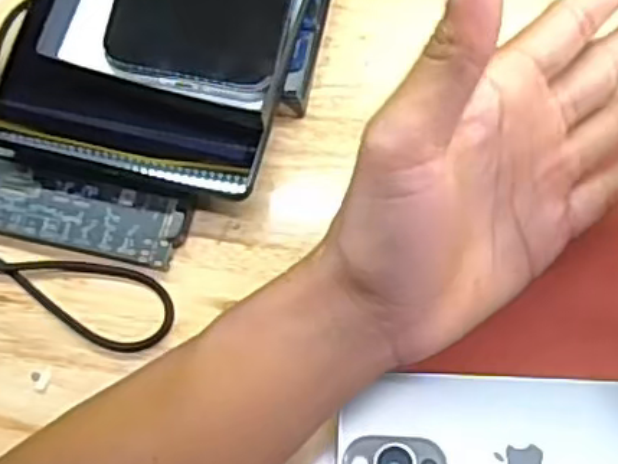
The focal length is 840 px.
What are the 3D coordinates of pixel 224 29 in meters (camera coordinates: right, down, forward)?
(-0.037, -0.086, 0.374)

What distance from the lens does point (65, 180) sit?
0.385 metres

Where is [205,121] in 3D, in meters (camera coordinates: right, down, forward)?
(-0.045, -0.046, 0.369)

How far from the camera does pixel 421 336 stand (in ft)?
0.941

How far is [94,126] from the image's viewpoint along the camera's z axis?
376 millimetres

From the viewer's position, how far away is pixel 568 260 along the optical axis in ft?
1.172

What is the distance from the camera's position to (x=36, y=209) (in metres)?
0.381

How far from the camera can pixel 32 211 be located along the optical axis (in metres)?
0.380

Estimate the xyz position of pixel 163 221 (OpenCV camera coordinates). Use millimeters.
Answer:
(-65, -4, 376)

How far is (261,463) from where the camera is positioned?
0.286 m

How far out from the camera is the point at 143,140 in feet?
1.227

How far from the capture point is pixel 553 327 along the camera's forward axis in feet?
1.143

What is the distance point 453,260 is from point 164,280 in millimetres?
146
